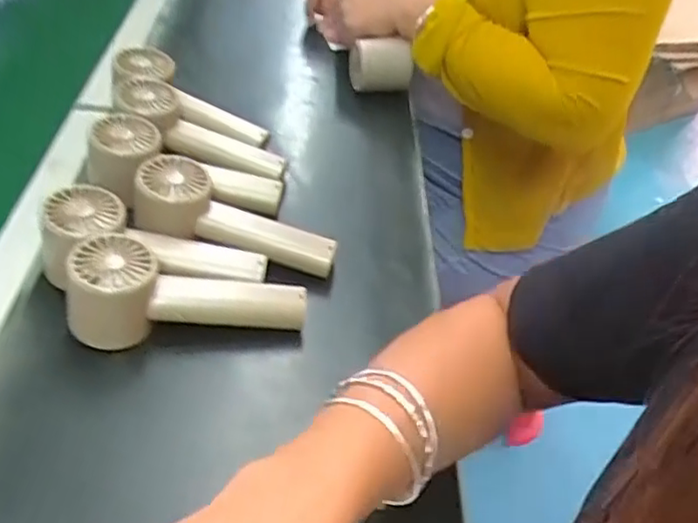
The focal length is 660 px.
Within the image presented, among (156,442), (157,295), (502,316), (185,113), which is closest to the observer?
(502,316)

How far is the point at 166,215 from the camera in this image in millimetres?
494

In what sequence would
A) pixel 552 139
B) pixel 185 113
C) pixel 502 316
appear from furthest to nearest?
pixel 552 139, pixel 185 113, pixel 502 316

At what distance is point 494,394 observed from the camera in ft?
1.16

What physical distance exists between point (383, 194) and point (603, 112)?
0.25 m

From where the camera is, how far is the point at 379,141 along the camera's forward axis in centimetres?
68.9

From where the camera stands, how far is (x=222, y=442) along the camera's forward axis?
0.41m

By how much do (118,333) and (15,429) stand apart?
8.3 centimetres

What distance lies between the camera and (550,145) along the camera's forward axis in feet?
2.28

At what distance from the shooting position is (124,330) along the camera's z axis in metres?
0.44

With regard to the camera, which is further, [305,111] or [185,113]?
[305,111]

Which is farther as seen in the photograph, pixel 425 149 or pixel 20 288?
pixel 425 149

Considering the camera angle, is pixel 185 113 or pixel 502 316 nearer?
pixel 502 316

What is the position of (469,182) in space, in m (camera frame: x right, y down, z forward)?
(0.143, -0.093, 0.774)

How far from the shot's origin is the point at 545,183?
754 mm

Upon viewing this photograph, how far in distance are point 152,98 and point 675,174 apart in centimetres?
185.5

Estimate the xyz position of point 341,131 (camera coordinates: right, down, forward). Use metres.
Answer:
(-0.008, -0.140, 0.704)

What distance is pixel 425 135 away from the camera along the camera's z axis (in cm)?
82.8

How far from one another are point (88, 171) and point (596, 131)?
503 mm

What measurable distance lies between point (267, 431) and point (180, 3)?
0.70 m

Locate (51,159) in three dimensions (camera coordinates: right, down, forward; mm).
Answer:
(-276, -94, 609)

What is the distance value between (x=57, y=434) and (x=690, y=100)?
197.2 centimetres

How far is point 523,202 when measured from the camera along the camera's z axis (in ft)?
2.59
